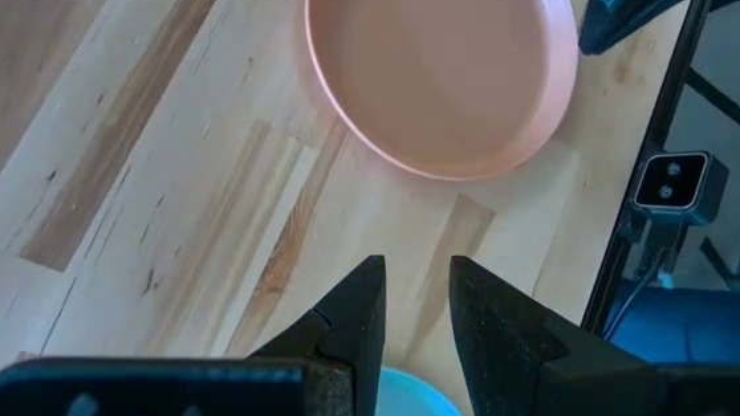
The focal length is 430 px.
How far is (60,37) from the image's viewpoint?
21.5 cm

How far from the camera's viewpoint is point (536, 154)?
0.302 metres

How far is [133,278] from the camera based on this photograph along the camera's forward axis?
0.225 meters

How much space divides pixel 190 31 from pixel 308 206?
0.377ft

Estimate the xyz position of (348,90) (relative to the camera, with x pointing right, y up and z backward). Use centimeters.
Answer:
(-1.3, 7.1, -26.0)

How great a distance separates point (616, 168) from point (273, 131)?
25.8 cm

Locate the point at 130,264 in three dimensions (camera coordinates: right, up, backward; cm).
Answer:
(-12.3, -2.9, -22.4)

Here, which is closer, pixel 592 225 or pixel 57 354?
pixel 57 354

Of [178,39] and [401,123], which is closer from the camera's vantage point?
[178,39]

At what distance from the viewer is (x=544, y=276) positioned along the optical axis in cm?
30.3

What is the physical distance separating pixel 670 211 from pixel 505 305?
281 millimetres

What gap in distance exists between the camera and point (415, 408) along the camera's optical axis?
265mm

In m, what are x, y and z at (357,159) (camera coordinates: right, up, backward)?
(-0.007, 0.029, -0.261)

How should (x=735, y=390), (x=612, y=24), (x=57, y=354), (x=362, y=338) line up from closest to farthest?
(x=735, y=390) → (x=362, y=338) → (x=57, y=354) → (x=612, y=24)

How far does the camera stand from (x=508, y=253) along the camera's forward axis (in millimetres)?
294

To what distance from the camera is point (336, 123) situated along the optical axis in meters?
0.258

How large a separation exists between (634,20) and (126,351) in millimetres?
330

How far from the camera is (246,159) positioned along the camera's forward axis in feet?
0.794

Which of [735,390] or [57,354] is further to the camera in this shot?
[57,354]

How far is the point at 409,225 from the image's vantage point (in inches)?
10.69

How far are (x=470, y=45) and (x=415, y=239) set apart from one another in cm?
13.6

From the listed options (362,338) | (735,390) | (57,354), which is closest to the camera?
(735,390)

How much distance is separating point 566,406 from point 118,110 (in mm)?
241
